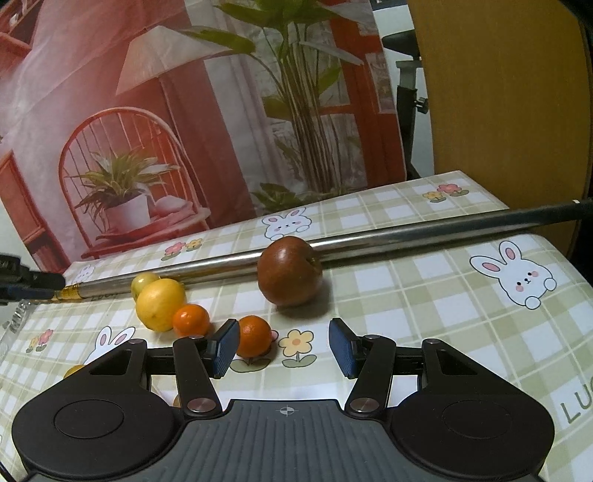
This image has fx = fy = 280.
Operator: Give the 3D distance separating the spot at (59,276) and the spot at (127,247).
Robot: About 55.4 cm.
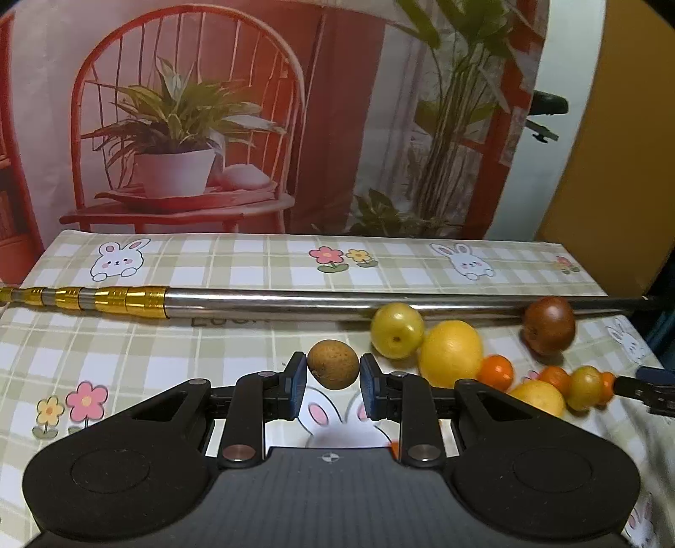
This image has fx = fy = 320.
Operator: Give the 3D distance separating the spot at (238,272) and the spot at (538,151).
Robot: About 109.2 cm.
